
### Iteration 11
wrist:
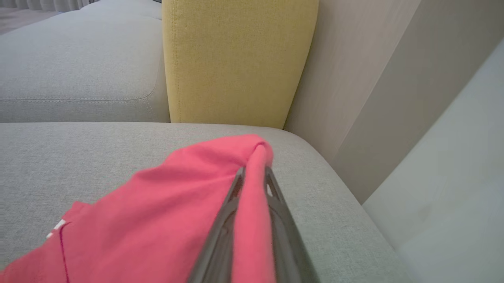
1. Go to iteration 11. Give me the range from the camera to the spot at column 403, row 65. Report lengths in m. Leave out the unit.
0.300
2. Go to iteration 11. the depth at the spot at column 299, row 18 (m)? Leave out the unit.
0.369

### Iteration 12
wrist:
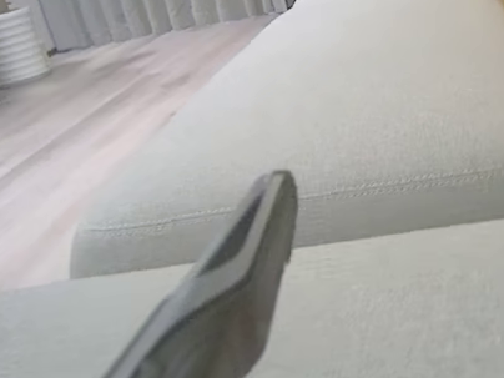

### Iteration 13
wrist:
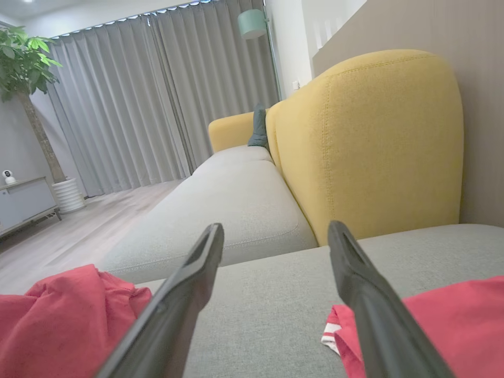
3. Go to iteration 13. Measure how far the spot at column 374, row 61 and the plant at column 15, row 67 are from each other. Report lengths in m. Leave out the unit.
3.585
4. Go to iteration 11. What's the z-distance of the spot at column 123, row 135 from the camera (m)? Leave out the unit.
0.289
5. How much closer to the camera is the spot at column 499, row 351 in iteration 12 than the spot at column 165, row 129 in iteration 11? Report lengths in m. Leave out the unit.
0.051
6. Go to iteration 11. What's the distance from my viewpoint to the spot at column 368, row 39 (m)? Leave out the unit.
0.316
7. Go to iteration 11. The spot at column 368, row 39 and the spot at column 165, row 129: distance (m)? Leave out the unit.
0.372
